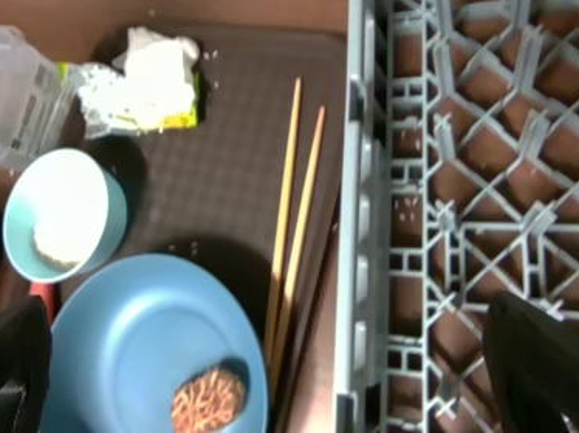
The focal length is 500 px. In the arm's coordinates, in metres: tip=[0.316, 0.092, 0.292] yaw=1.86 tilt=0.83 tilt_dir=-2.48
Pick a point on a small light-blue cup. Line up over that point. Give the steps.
Small light-blue cup: at (67, 194)
Where the gripper would land: (424, 325)
Error right in the image ≈ -0.321 m
Error up in the image ≈ 0.117 m
Image right, in the arm's axes = (cos(yaw), sin(yaw)) = (cos(1.86), sin(1.86)) = (-0.285, 0.958)
Image up, in the arm's axes = (-sin(yaw), cos(yaw)) = (-0.958, -0.285)
Move = error right × image right + error up × image up = -0.321 × (-0.285, 0.958) + 0.117 × (-0.958, -0.285) = (-0.021, -0.341) m
New position = tip + move = (0.316, 0.092) + (-0.021, -0.341) = (0.295, -0.249) m
Length of the move = √((-0.021)² + (-0.341)²) = 0.342 m
Lined up to begin with (within 0.02 m)? 0.342 ≥ 0.02, so no
